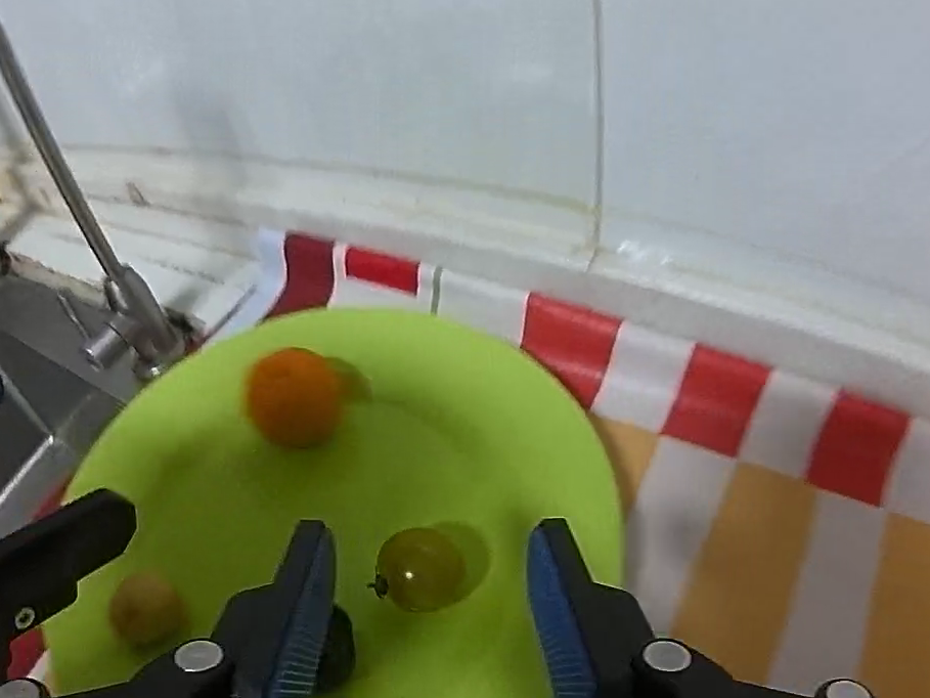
The width across the yellow-green tomato seen at <418, 562> works out to 0.028 metres.
The yellow-green tomato seen at <418, 562> sits 0.188 metres from the camera.
